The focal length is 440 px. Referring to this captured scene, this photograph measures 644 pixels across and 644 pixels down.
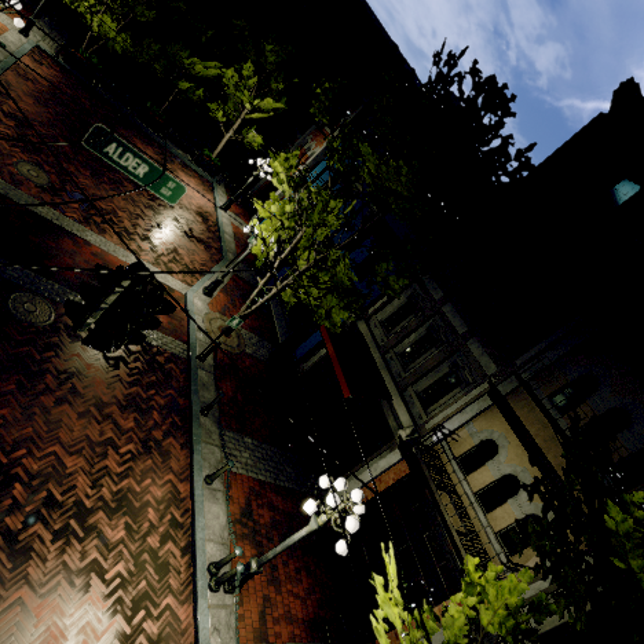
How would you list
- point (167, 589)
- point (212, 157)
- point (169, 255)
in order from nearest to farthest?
1. point (167, 589)
2. point (169, 255)
3. point (212, 157)

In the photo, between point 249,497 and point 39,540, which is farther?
point 249,497

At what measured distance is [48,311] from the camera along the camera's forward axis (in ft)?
34.7

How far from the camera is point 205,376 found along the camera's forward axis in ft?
43.3

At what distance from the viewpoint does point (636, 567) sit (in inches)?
178

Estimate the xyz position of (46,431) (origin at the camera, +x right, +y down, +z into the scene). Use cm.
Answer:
(-528, 208, 869)

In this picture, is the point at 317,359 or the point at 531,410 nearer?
the point at 531,410

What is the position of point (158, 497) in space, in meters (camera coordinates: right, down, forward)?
(-3.45, 3.71, 9.60)

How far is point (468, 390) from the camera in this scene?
11892mm

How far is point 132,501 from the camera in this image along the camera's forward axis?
9093mm

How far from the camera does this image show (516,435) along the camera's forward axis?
1077 centimetres

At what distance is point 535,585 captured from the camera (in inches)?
351

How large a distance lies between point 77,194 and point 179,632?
1289cm

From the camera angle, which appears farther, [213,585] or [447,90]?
[447,90]

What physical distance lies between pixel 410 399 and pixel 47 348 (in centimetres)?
950

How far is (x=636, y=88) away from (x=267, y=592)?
16500 mm

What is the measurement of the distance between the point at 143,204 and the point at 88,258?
17.9 feet

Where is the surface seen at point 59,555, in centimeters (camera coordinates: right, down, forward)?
(-431, 383, 753)

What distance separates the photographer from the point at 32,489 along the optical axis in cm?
786

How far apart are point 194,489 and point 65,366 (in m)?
3.97

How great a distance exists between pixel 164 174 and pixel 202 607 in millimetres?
8013

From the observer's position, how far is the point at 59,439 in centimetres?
879

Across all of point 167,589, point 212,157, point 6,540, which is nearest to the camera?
point 6,540
